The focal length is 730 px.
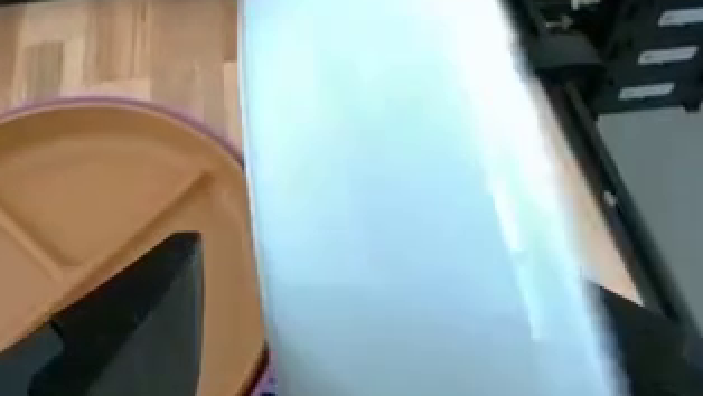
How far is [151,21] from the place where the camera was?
46.7 centimetres

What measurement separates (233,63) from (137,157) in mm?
110

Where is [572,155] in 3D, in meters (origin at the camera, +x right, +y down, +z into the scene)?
(0.119, -0.024, 0.419)

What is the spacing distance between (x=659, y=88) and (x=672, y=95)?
21mm

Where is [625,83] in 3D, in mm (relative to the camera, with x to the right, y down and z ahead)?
(226, -97, 635)

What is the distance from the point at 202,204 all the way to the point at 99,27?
0.183 m

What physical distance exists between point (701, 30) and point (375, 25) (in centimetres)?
59.3

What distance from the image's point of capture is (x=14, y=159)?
0.357 metres

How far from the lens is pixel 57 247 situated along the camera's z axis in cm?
33.7

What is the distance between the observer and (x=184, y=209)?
355 millimetres

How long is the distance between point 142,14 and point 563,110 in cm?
27.5

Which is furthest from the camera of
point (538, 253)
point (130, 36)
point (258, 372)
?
point (130, 36)

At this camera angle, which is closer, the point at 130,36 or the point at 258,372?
the point at 258,372

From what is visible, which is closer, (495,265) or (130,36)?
(495,265)

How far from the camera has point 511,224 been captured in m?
0.064

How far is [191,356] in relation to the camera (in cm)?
9.5

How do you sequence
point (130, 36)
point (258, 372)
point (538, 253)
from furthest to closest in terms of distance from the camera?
point (130, 36) > point (258, 372) > point (538, 253)

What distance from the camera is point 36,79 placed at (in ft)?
1.416

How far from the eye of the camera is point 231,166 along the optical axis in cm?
35.6

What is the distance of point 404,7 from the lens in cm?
7.3

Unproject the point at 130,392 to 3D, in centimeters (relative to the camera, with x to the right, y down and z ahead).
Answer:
(-2.2, 1.9, 7.0)

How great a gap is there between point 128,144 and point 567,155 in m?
0.240

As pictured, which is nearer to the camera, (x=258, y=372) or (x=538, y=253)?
(x=538, y=253)
